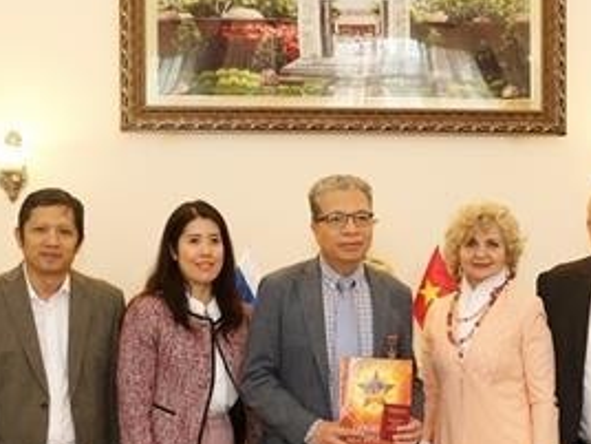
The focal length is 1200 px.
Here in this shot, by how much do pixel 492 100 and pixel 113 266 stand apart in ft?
5.95

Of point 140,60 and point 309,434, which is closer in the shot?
point 309,434

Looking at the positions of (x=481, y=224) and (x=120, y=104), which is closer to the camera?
(x=481, y=224)

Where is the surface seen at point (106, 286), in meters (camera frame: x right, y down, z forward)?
(-0.61, 0.21, 3.91)

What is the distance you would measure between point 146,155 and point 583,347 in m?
2.19

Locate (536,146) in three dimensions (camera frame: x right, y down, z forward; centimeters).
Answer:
(108, -33, 533)

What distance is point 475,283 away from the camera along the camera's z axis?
370cm

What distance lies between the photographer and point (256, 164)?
521cm

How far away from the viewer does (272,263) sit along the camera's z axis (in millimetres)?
5215

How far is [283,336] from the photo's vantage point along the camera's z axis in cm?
370

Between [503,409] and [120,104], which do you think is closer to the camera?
[503,409]

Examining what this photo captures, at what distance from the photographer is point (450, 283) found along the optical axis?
5.10 metres

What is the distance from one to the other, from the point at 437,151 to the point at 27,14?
1.86 m

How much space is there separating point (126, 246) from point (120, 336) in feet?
4.63

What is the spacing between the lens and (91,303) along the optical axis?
3.81 m

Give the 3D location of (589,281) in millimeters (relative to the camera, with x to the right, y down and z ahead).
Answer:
(948, 192, 3824)

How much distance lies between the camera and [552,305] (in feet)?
12.7

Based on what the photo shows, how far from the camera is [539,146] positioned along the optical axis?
533cm

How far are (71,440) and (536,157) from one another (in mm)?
2563

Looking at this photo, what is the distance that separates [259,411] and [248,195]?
171cm

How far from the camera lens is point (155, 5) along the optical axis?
5.13 metres
